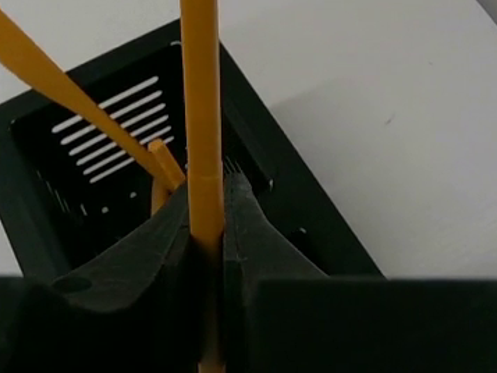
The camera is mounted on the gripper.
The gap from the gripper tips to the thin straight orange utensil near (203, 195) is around 5.0 cm.
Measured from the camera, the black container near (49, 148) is 23.0 cm away.
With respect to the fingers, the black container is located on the left.
